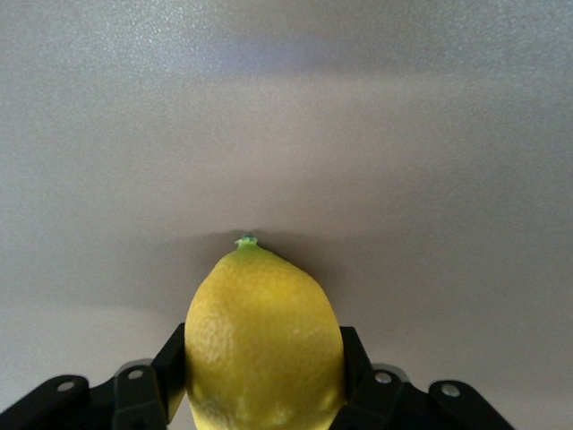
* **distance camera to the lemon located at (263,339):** 11.1 cm
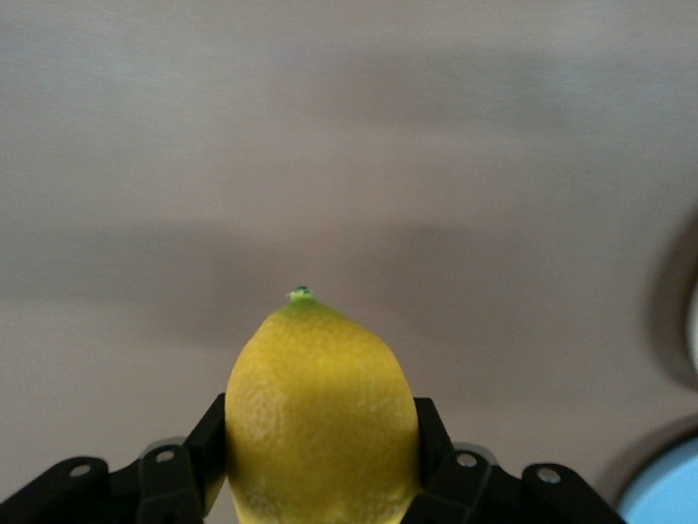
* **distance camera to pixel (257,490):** 11.4 cm
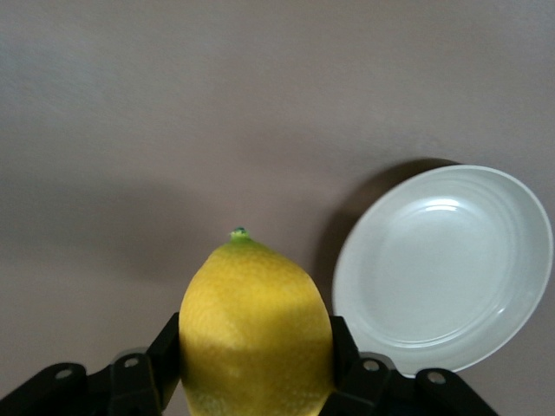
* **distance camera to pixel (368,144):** 26.5 cm
